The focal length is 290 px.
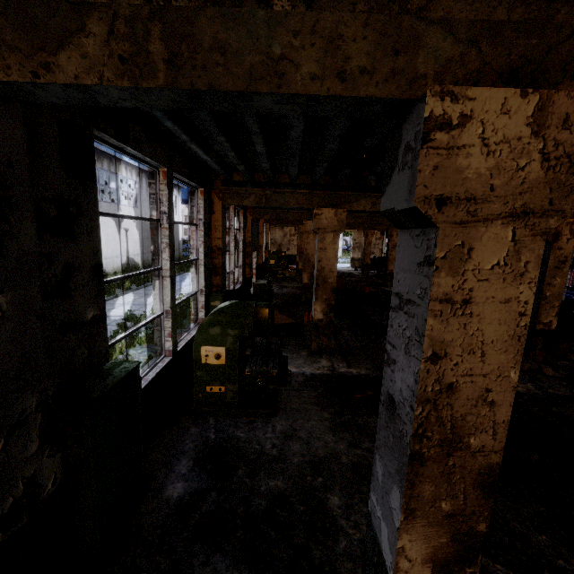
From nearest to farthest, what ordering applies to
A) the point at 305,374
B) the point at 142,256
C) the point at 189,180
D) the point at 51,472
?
the point at 51,472 < the point at 189,180 < the point at 305,374 < the point at 142,256

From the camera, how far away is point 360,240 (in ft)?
101

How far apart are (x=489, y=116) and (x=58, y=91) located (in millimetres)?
2229

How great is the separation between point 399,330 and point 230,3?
6.41 feet

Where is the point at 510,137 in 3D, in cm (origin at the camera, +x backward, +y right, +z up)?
(-137, 107, 71)

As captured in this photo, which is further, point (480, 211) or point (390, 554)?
point (390, 554)

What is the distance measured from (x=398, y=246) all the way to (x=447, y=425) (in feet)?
3.72

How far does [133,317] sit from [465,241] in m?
11.0

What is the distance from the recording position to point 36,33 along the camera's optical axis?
1.37 metres

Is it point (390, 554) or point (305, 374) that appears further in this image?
point (305, 374)

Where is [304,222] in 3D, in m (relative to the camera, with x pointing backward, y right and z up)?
(-13.16, 0.80, 2.94)

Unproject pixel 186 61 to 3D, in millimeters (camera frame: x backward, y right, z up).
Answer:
(-1413, -492, 1111)

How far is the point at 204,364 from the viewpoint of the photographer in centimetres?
497

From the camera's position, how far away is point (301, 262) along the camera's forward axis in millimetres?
19484

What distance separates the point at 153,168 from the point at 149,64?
130 inches

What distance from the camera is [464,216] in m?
1.44

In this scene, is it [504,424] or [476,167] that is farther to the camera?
[504,424]

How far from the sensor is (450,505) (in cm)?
174

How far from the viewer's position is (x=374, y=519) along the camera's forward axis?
222 cm

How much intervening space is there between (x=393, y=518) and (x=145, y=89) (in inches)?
116

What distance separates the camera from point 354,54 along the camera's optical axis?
138 cm

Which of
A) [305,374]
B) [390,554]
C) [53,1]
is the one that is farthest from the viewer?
[305,374]

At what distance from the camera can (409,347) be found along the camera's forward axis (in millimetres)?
1735
